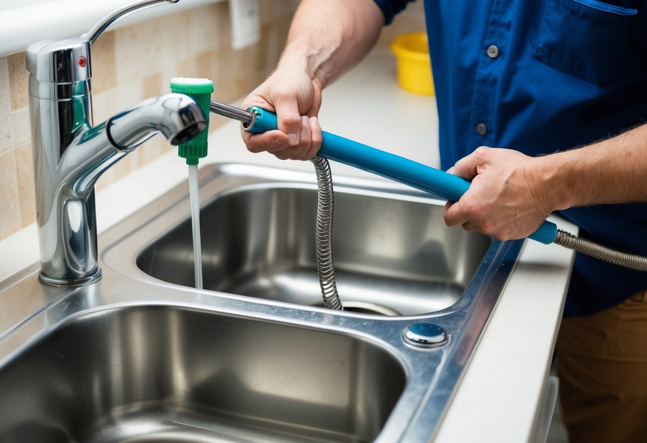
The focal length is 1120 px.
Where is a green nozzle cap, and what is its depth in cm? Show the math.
Location: (204, 103)
Edge pixels: (194, 78), (195, 164)
Size in the image = sqrt((195 - 194)**2 + (164 - 78)**2) = 86 px
Physical size ~ 7.9 cm
Distance from the camera = focal length * physical size / size in the image = 1120 * 7.9 / 86 = 102.9 cm
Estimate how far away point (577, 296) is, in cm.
137.6
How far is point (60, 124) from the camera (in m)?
1.055
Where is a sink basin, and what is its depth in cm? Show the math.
Location: (284, 249)
Edge pixels: (152, 242), (483, 255)
Size in the image = sqrt((483 - 152)**2 + (255 - 242)**2) = 331 px
Physical size ~ 41.5 cm
Distance from the camera = focal length * physical size / size in the image = 1120 * 41.5 / 331 = 140.4 cm
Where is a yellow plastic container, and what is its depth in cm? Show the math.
Location: (413, 63)
Edge pixels: (406, 33), (421, 93)
Size in the image = sqrt((421 - 406)**2 + (93 - 33)**2) = 62 px
Physical size ~ 10.1 cm
Distance from the camera = focal length * physical size / size in the image = 1120 * 10.1 / 62 = 182.5 cm
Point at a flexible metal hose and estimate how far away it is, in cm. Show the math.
Location: (325, 233)
Edge pixels: (319, 155), (330, 308)
Size in the image = sqrt((330 - 319)**2 + (308 - 155)**2) = 153 px
Physical size ~ 16.9 cm
Distance from the camera = focal length * physical size / size in the image = 1120 * 16.9 / 153 = 123.7 cm
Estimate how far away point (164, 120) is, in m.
0.968
